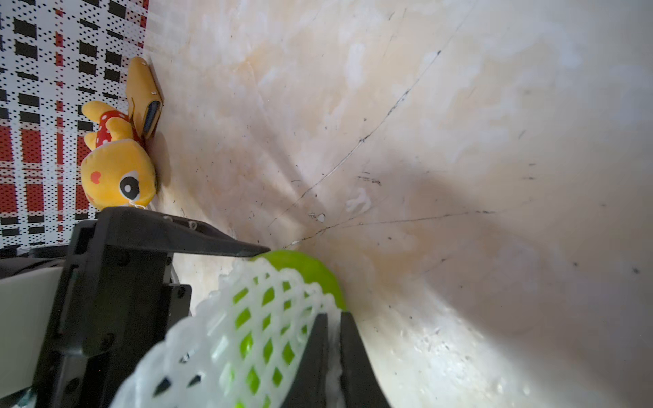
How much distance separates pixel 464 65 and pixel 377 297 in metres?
0.121

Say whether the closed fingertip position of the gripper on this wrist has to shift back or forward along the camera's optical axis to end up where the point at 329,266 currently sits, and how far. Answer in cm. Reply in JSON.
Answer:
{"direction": "forward", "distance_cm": 6.3}

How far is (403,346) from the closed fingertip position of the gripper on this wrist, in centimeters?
5.8

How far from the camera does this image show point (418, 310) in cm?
12.2

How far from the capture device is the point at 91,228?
129mm

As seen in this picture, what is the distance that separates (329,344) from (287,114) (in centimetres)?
15.2

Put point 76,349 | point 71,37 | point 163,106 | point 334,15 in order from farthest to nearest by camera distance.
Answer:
point 71,37 > point 163,106 > point 334,15 > point 76,349

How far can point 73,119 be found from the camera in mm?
455

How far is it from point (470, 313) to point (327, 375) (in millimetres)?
75

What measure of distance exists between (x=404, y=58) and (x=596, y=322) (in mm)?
132

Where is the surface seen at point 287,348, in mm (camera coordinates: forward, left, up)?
(101, 18, -61)

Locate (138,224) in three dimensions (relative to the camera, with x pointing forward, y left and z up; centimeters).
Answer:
(12.9, 10.8, -1.2)

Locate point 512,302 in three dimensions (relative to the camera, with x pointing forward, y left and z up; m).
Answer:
(0.097, -0.078, -0.040)

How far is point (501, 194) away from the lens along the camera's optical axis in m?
0.099

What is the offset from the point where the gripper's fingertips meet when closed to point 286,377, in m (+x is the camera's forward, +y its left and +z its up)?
(0.001, 0.018, -0.019)

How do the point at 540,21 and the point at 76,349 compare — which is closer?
the point at 540,21

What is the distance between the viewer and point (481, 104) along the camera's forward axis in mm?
103

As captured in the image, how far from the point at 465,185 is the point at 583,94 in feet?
0.158

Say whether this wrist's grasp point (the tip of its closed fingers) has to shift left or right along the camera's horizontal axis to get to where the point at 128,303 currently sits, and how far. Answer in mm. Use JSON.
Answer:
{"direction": "left", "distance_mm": 117}

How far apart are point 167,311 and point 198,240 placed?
6.1cm

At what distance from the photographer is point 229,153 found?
0.236 m

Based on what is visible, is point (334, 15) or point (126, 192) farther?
point (126, 192)

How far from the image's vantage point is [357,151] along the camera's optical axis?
14.2 cm

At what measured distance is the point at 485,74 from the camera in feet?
0.332

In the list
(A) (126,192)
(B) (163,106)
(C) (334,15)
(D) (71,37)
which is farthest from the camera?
(D) (71,37)

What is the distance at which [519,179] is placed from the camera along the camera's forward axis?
0.312 feet

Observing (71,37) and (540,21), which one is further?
(71,37)
